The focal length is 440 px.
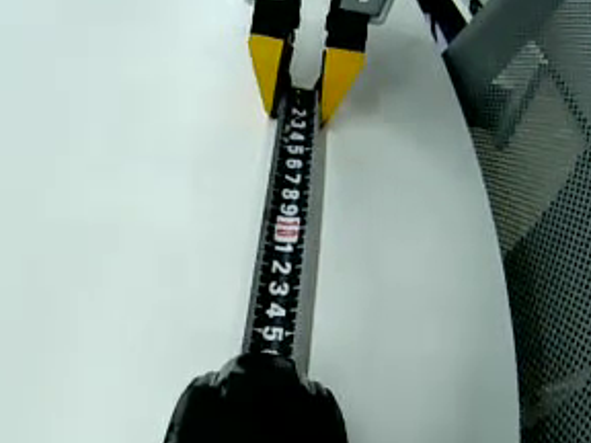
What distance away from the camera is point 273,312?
0.588 ft

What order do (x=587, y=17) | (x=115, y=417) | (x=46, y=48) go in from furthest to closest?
(x=46, y=48), (x=587, y=17), (x=115, y=417)

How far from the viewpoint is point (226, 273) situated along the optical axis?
19.1 centimetres

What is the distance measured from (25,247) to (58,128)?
0.09m

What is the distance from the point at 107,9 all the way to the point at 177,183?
24.0cm

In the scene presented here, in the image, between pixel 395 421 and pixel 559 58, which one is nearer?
pixel 395 421

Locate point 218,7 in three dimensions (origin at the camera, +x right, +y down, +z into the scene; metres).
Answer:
(-0.062, -0.187, 0.340)

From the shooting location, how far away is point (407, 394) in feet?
0.54

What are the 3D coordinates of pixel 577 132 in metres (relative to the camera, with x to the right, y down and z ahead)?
(0.168, -0.058, 0.217)

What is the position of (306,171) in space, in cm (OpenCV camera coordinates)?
(0.6, -2.6, 22.6)

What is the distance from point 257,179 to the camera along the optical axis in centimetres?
22.5

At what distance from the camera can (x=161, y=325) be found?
17.4 cm

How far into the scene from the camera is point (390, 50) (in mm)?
317

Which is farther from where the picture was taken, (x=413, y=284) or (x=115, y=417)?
(x=413, y=284)

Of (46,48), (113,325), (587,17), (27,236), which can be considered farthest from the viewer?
(46,48)

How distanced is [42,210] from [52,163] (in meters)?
0.04

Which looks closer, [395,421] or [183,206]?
[395,421]

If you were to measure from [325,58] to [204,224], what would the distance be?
11.4cm

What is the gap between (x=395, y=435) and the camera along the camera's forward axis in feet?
0.51

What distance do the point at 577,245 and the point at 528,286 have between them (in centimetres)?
3.8

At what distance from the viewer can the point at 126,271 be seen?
0.616ft

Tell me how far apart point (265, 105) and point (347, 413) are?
17.3 cm

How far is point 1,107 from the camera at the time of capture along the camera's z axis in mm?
255
